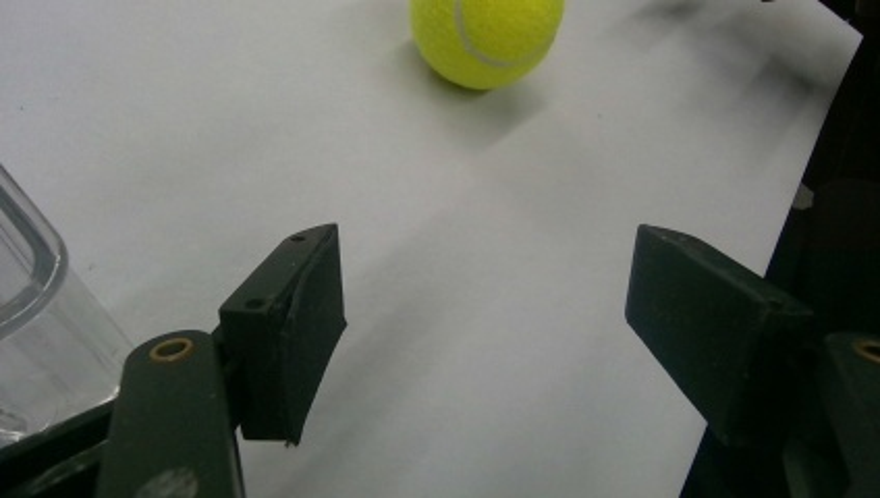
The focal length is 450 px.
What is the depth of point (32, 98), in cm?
15.3
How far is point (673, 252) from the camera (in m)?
0.089
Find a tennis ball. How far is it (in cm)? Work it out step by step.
Pixel: (484, 38)
Endpoints: (418, 44), (551, 44)
Size in pixels = 551 − 418 = 133 px
Physical size ≈ 5.6 cm
Depth = focal length × physical size ÷ size in pixels = 450 × 5.6 ÷ 133 = 18.9 cm
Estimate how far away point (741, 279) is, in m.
0.076
